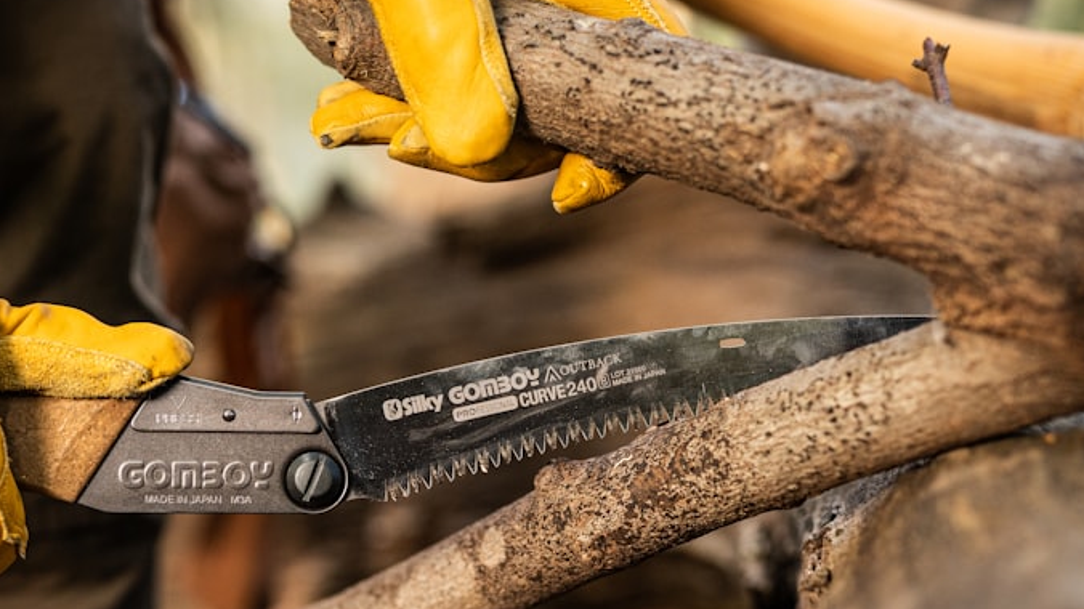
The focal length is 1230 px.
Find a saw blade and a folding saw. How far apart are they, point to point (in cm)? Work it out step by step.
Saw blade: pixel (571, 398), depth ≈ 49.2 cm
Folding saw: pixel (409, 419), depth ≈ 50.2 cm
Gap across the image ≈ 6.6 cm
Depth gap = 50.2 − 49.2 = 1.0 cm
Straight-line distance = √(gap across the image² + depth gap²) = √(6.6² + 1.0²) = 6.7 cm
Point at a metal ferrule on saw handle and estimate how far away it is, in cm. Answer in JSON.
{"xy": [218, 455], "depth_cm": 49.1}
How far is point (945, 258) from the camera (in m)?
0.38
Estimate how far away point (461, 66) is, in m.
0.47
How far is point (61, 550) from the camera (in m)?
0.69
